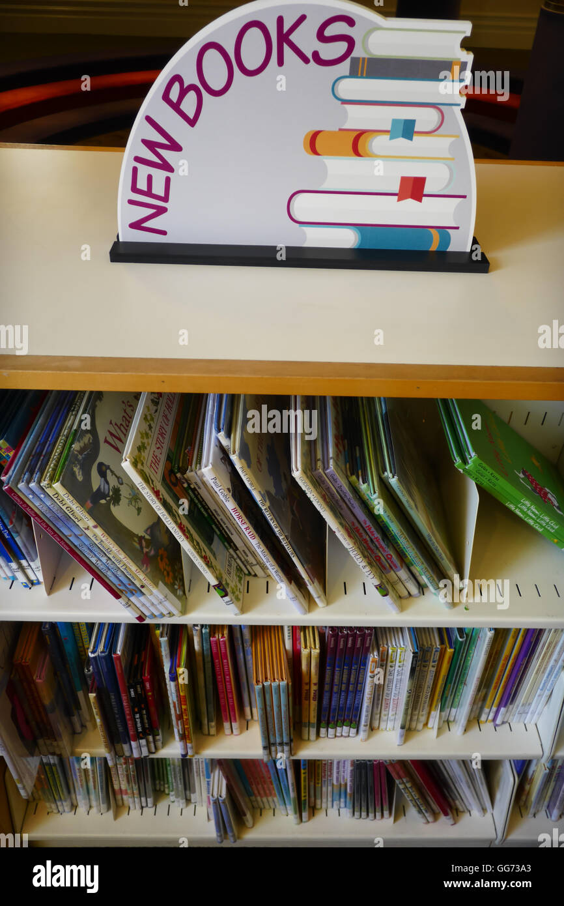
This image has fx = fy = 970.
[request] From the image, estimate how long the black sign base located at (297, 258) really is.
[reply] 0.46 m
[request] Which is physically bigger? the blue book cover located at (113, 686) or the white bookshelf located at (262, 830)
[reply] The white bookshelf
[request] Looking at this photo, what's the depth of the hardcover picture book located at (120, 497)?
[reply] 1.25 m
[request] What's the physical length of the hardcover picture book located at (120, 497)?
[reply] 0.29 m
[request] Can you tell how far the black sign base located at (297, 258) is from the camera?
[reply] 1.19 m
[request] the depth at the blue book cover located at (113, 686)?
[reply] 1.42 m
